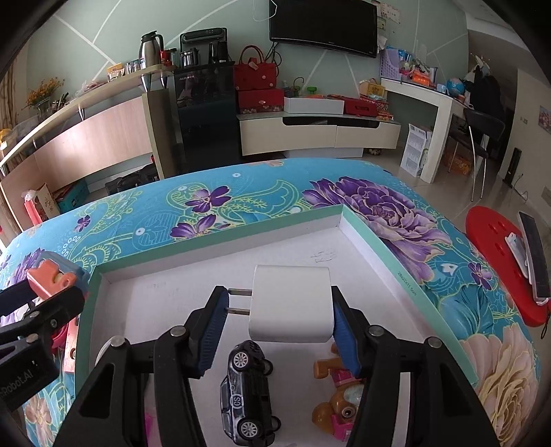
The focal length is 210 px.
true distance the spot at 212,139 to the white plastic plug-in charger block seen at 289,303: 119.4 centimetres.
the small black toy car seen at 246,389 depth: 9.6 centimetres.
the small black toy car seen at 246,389–the spot at 238,123 distance: 124.4 centimetres.
farther item, the spot at 126,150 vs the white plastic plug-in charger block seen at 289,303: The spot at 126,150.
larger camera distance the spot at 212,139 or the spot at 159,289: The spot at 212,139.
the spot at 382,302 depth: 16.6 centimetres.
Distance (the spot at 299,324, the spot at 148,349): 6.9 centimetres.
